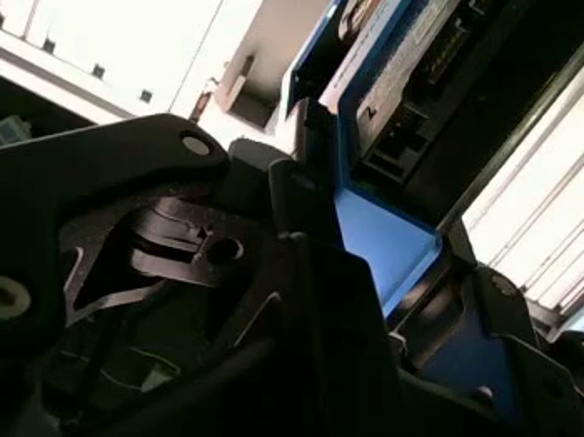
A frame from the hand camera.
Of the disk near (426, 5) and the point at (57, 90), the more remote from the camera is the point at (57, 90).
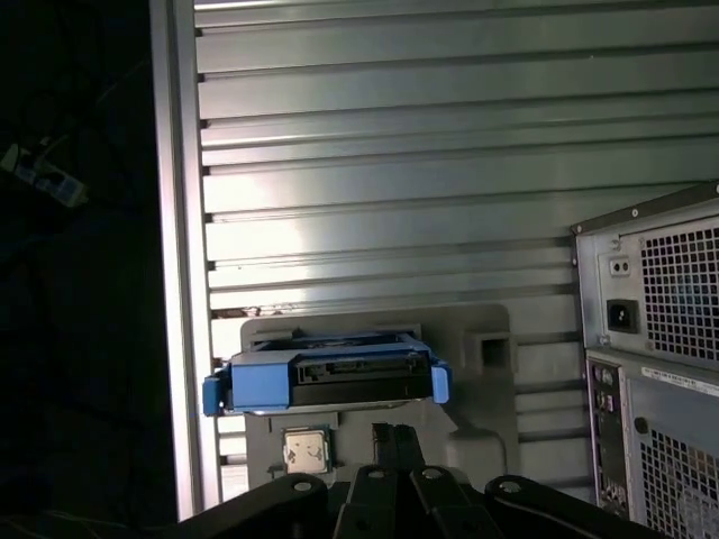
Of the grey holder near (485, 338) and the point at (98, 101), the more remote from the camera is the point at (98, 101).
